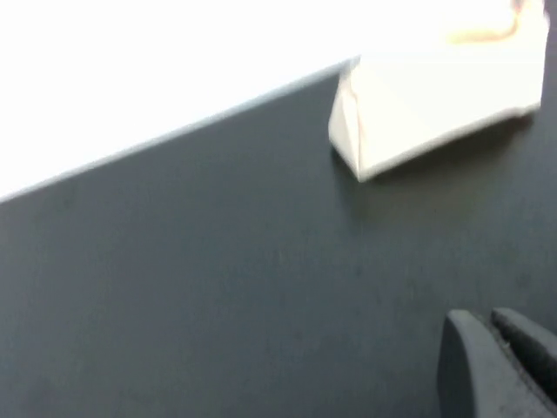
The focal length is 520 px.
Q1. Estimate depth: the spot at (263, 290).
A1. approx. 0.444 metres

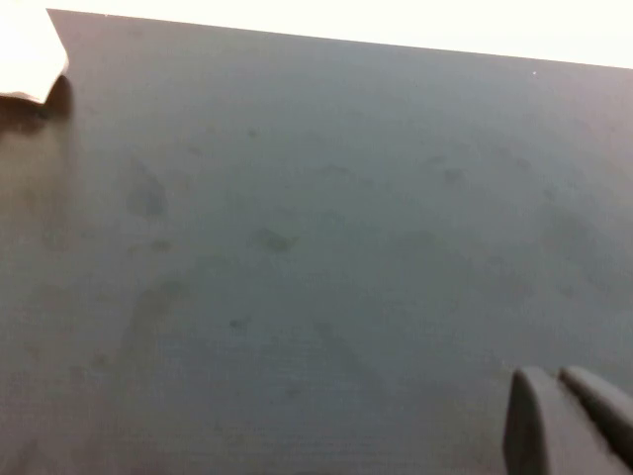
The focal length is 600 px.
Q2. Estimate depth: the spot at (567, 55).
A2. approx. 0.572 metres

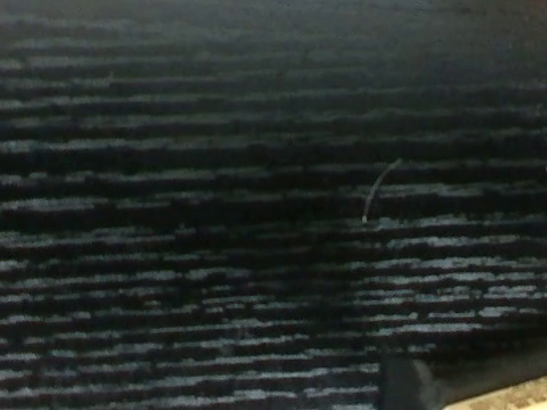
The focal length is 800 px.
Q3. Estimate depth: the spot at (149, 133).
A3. approx. 0.130 metres

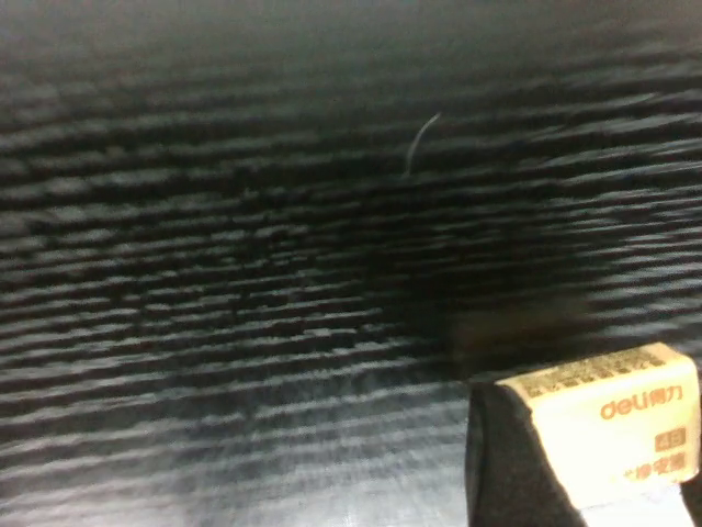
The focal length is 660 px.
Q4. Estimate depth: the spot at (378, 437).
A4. approx. 0.135 metres

